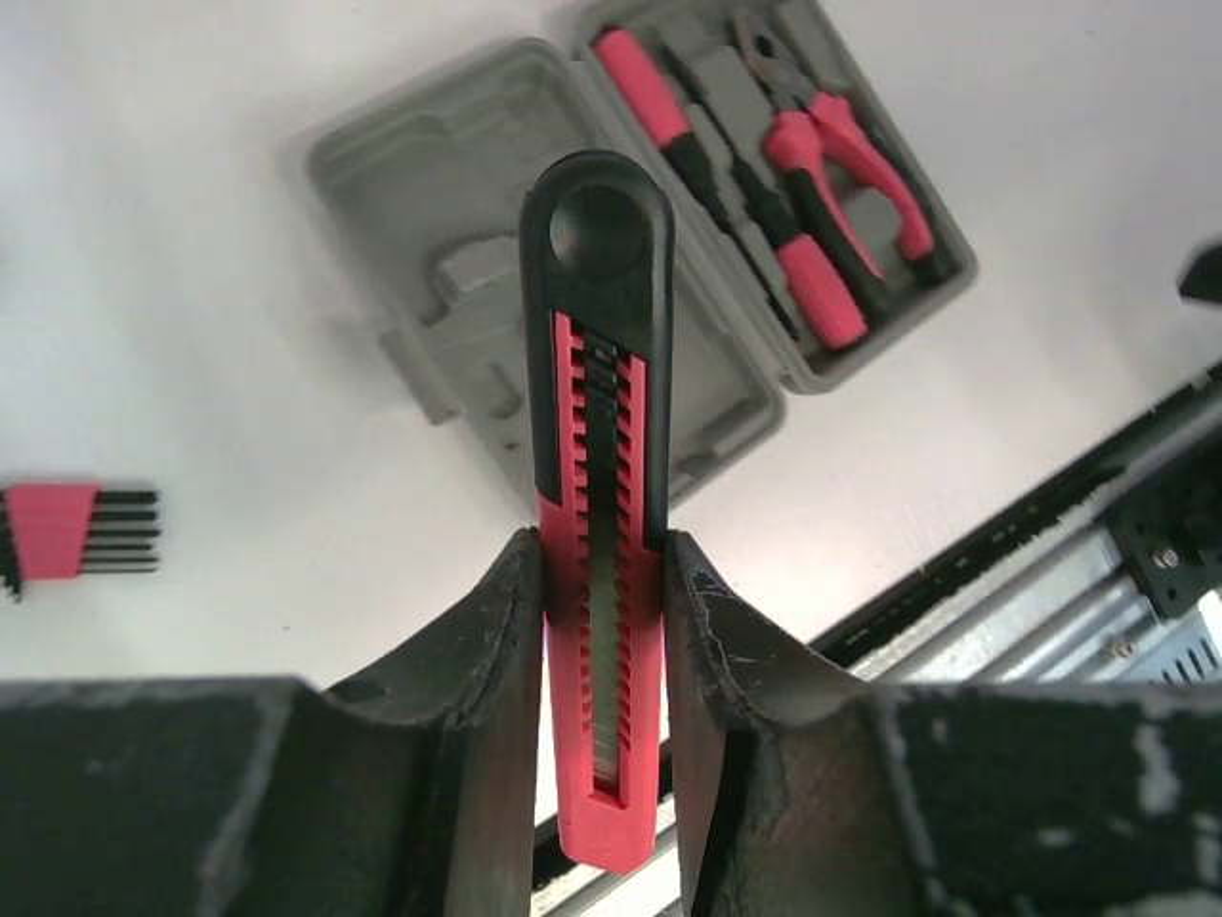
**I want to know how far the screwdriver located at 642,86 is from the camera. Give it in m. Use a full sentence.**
From the viewpoint of this photo, the screwdriver located at 642,86 is 0.33 m away.

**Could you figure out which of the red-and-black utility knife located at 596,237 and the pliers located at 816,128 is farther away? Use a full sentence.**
Seen from the camera, of the red-and-black utility knife located at 596,237 and the pliers located at 816,128 the further one is the pliers.

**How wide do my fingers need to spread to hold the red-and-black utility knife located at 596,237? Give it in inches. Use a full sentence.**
For the red-and-black utility knife located at 596,237, the width is 1 in.

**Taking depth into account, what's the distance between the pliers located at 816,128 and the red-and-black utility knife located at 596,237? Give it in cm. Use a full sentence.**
The distance from the pliers located at 816,128 to the red-and-black utility knife located at 596,237 is 29 cm.

